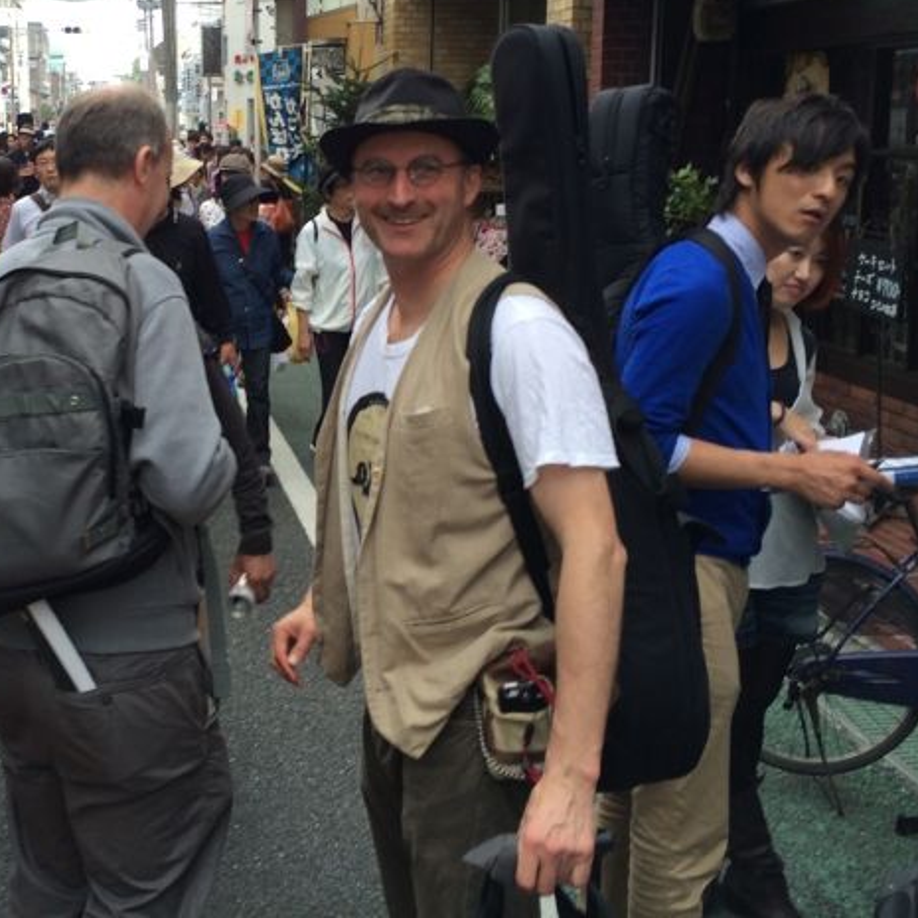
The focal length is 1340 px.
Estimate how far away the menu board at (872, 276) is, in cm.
582.4
